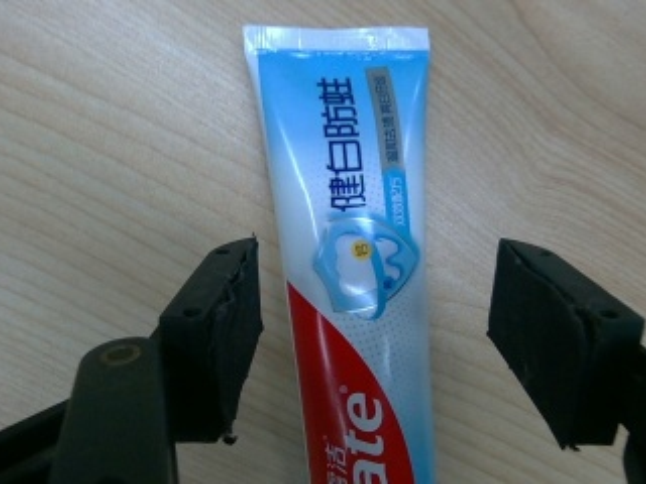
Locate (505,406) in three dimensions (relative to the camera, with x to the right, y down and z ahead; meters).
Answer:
(0.066, 0.060, 0.155)

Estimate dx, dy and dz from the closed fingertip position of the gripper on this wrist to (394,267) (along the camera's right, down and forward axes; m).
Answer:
(0.008, -0.001, 0.012)

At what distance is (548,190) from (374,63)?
0.076 m

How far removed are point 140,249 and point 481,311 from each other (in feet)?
0.383

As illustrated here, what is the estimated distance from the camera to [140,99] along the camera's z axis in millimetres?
139

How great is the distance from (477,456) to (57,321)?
0.150 meters

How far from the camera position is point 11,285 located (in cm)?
13.8

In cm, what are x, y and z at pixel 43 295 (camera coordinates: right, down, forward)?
(-8.8, 1.7, 13.9)

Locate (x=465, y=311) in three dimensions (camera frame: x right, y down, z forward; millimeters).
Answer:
(50, 24, 152)

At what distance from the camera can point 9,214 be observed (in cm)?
13.7

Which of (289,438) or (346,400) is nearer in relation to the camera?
(346,400)

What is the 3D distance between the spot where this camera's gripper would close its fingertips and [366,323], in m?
0.017

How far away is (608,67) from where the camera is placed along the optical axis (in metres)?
0.152

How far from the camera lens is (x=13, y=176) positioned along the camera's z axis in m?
0.137

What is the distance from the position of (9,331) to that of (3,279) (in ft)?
0.054

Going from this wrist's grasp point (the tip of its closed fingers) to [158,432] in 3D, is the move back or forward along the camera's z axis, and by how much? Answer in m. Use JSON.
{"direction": "back", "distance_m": 0.058}

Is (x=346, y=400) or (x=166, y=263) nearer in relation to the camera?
(x=346, y=400)

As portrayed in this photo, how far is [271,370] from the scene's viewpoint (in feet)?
0.483

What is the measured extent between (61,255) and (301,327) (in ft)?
0.262

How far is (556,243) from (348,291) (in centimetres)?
8.4

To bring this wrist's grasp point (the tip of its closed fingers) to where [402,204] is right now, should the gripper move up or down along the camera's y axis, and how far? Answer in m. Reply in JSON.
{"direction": "up", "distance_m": 0.019}

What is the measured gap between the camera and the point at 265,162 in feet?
0.470

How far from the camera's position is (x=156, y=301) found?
14.3 centimetres

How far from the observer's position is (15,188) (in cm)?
13.7

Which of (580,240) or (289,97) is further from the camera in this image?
(580,240)
